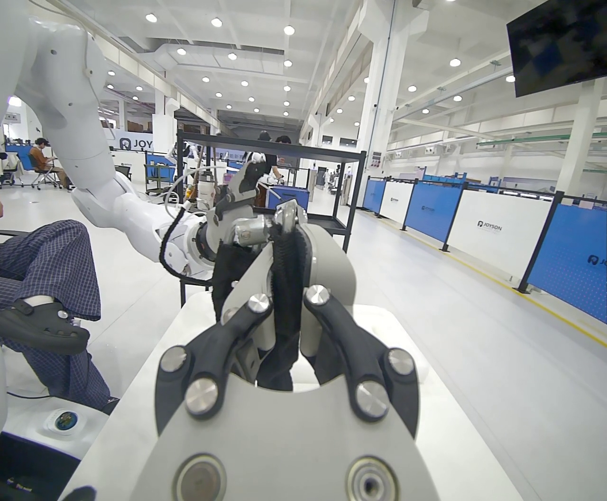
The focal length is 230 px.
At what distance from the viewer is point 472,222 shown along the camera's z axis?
10.268ft

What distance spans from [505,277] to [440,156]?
3.876 meters

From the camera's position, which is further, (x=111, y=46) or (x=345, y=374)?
(x=111, y=46)

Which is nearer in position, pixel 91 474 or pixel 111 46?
pixel 91 474

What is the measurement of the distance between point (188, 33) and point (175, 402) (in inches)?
239.33

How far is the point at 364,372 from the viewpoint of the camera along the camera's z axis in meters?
0.063

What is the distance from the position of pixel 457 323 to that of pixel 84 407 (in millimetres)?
2217

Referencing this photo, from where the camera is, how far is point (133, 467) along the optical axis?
0.878 feet

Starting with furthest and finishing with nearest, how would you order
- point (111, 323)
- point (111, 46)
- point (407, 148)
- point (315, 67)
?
point (407, 148)
point (315, 67)
point (111, 46)
point (111, 323)

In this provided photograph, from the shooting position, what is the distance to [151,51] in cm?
458.6

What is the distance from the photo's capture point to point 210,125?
6006 mm

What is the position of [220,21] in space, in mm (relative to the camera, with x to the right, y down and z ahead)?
(-1312, -3903, 3860)

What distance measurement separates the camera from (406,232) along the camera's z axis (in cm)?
452.2

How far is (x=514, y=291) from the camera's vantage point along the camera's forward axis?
8.371 feet

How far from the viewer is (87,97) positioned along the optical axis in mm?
332

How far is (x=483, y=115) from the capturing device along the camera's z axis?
4.673 meters

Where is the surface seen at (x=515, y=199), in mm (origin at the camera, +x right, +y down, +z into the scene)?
(2669, -498, 2597)

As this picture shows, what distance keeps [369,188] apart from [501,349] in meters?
4.689

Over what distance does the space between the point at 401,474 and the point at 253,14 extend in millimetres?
5431

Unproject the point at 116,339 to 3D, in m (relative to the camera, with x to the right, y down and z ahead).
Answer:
(-0.987, 0.544, 1.233)

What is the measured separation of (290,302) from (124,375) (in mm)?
1361

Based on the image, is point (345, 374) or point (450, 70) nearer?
point (345, 374)

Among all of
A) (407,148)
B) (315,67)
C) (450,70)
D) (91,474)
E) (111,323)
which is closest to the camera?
(91,474)
